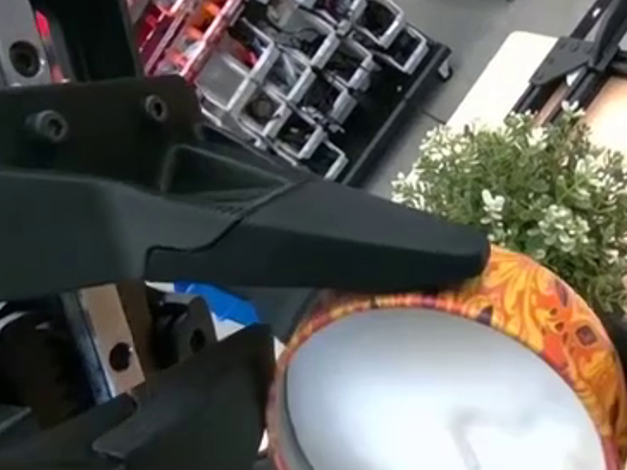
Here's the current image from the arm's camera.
point (317, 123) depth estimate = 211.6 centimetres.
farther target (point (607, 97), point (19, 224)) = Point (607, 97).
point (221, 346) depth value = 9.4 centimetres.
farther from lens, point (18, 271) or point (496, 133) = Point (496, 133).
point (285, 377) depth from viewpoint = 9.9 centimetres.
point (607, 97) distance from point (285, 377) = 54.3 centimetres.
